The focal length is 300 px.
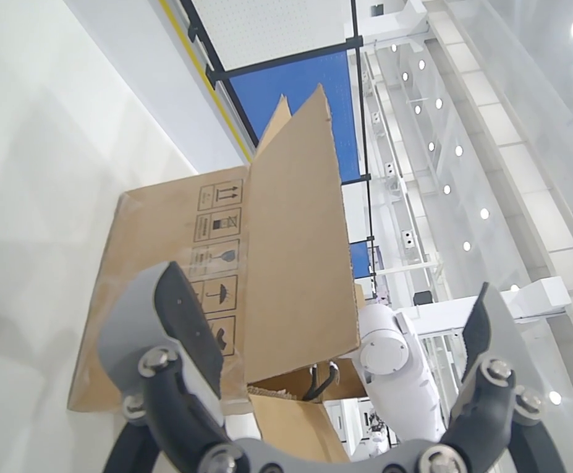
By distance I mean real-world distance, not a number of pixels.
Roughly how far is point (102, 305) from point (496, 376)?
1.105ft

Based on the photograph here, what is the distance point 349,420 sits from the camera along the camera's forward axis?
1632 mm

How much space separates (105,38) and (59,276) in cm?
149.3

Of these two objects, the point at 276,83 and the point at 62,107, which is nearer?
the point at 62,107

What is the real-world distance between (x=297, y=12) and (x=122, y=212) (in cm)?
224.3

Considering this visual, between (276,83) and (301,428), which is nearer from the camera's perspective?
(301,428)

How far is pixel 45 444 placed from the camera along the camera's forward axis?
0.23 m

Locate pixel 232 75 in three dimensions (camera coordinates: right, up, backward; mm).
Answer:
(-407, 1218, -2438)

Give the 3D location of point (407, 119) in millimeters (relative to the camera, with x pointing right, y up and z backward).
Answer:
(3086, 3026, -7499)

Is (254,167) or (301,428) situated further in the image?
(254,167)

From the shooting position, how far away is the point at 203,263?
302 millimetres

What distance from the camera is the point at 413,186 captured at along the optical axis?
704.0cm

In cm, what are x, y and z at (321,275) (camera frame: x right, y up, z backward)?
(2.3, -2.6, -19.6)

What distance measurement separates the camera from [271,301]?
0.759 ft

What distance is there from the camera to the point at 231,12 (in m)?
2.10

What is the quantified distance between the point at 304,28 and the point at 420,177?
574.0 cm

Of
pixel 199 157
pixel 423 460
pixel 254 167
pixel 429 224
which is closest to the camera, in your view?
pixel 423 460

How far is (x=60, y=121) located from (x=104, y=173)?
62 mm

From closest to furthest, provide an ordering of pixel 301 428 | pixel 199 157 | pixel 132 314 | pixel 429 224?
pixel 132 314 → pixel 301 428 → pixel 199 157 → pixel 429 224

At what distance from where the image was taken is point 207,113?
2283mm

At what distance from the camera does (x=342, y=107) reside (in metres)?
2.58

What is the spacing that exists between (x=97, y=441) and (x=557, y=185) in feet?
19.10

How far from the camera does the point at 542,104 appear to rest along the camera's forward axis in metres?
4.16
